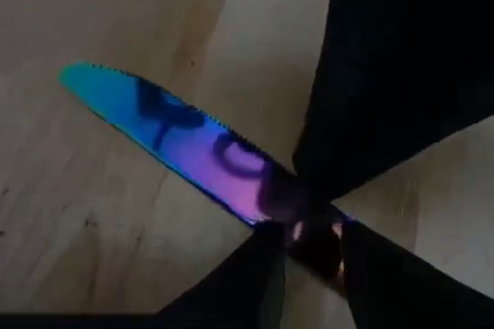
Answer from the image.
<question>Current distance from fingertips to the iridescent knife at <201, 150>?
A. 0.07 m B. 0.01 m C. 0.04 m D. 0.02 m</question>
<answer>C</answer>
